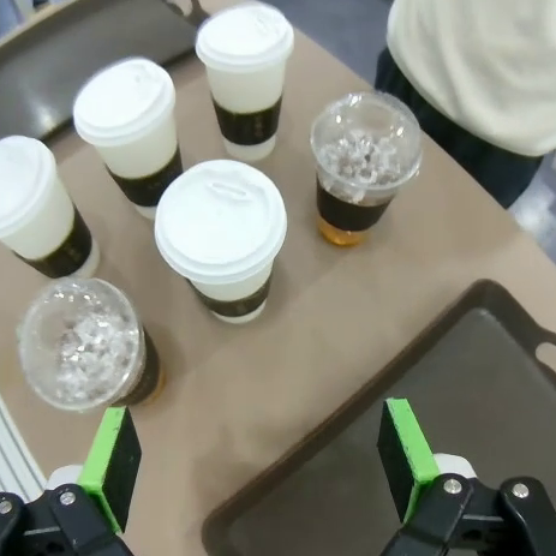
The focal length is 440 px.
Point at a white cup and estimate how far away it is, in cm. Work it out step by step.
Location: (222, 220)
Edges: (156, 219), (276, 254)
Apparent size = sqrt((276 - 156)**2 + (254 - 219)**2) = 125 px
True size ~ 8.4 cm
Distance = focal length * true size / apparent size = 440 * 8.4 / 125 = 29.6 cm
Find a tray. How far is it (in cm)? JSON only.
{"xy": [491, 406], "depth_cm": 40.5}
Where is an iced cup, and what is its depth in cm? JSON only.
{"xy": [366, 136], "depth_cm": 30.9}
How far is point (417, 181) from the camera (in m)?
0.500
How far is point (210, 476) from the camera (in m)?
0.369
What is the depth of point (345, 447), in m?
0.384
